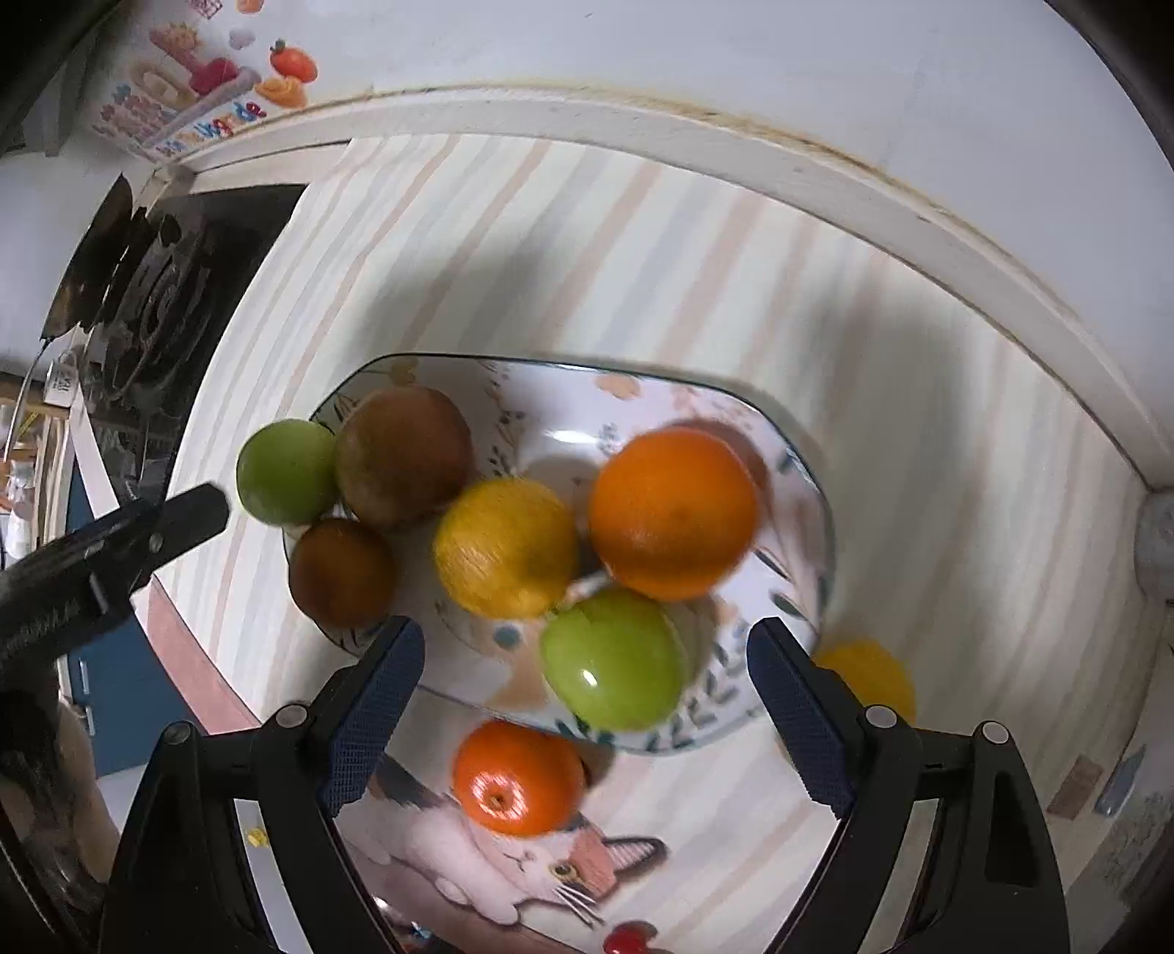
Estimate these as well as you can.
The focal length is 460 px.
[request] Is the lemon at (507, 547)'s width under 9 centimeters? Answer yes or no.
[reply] yes
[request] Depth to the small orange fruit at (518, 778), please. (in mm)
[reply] 165 millimeters
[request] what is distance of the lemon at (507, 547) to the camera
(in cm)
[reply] 15.9 centimeters
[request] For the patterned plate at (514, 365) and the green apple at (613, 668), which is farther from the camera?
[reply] the patterned plate
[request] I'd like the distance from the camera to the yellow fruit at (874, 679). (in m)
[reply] 0.135 meters
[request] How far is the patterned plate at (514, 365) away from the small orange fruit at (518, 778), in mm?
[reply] 183 millimeters
